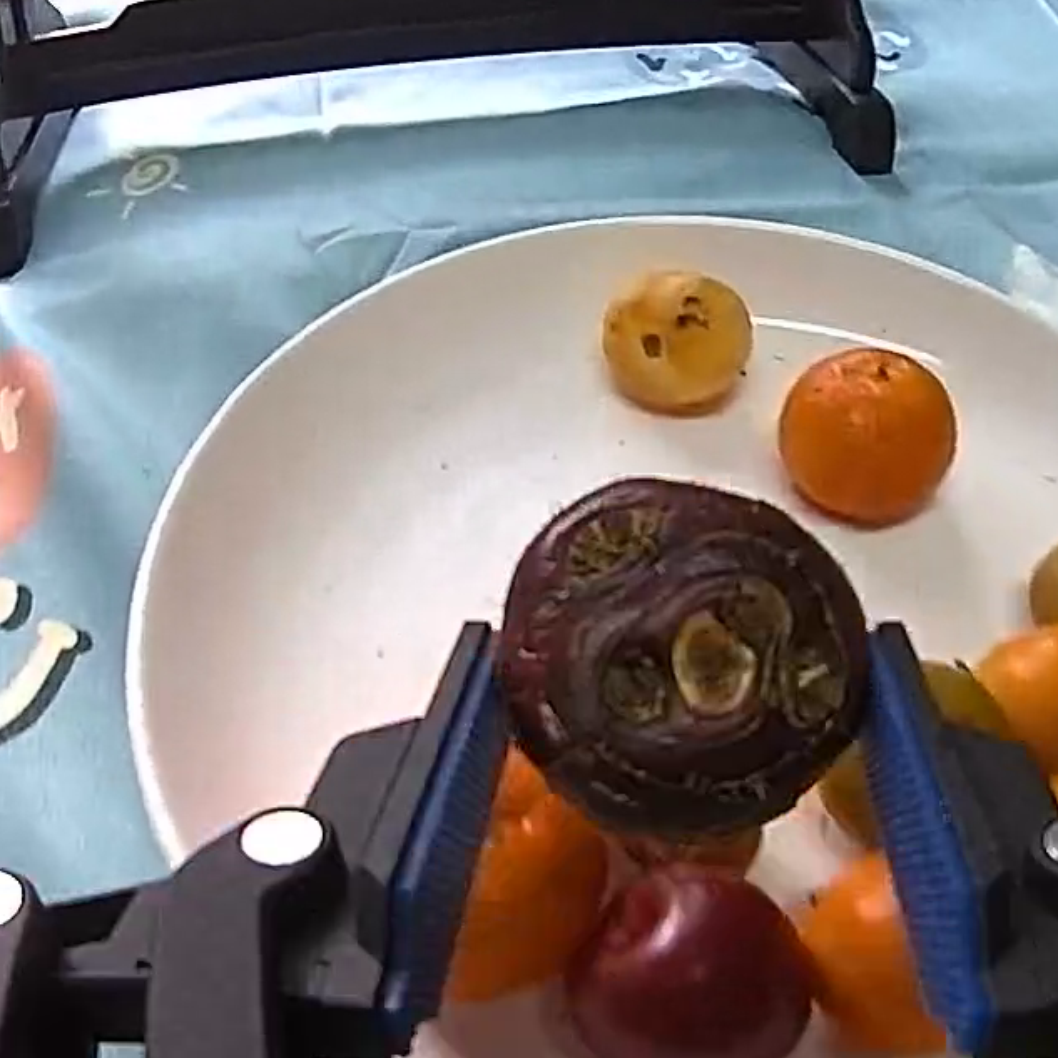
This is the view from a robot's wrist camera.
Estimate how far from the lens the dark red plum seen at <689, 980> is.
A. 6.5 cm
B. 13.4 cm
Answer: B.
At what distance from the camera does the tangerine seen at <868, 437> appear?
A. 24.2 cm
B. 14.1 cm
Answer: A.
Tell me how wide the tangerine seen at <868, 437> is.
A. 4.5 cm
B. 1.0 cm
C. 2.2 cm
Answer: A.
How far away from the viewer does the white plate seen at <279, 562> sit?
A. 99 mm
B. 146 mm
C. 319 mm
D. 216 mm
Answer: D.
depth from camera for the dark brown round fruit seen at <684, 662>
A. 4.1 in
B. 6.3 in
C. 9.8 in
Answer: A.
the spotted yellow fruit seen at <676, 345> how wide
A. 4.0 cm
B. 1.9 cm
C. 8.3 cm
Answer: A.
